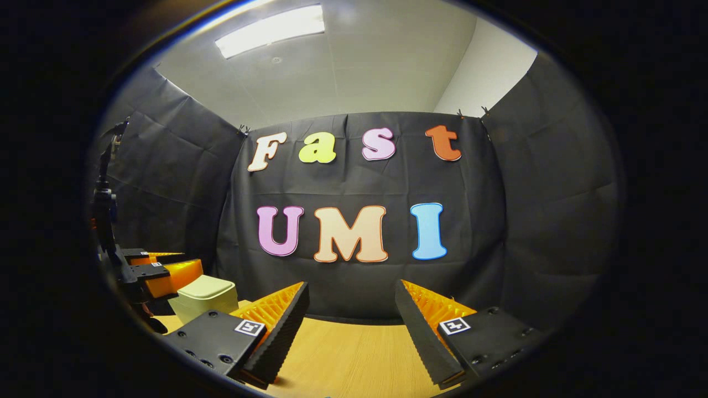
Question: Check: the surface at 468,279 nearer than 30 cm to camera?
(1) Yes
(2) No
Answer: 2

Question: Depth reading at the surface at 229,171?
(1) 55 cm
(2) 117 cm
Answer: 2

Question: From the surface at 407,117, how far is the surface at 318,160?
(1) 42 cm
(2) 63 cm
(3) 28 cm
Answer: 2

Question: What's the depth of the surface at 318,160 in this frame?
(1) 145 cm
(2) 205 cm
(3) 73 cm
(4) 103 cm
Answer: 4

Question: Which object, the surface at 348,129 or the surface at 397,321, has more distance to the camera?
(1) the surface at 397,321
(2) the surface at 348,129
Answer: 2

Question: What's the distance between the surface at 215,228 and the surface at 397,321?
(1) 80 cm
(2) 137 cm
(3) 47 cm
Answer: 2

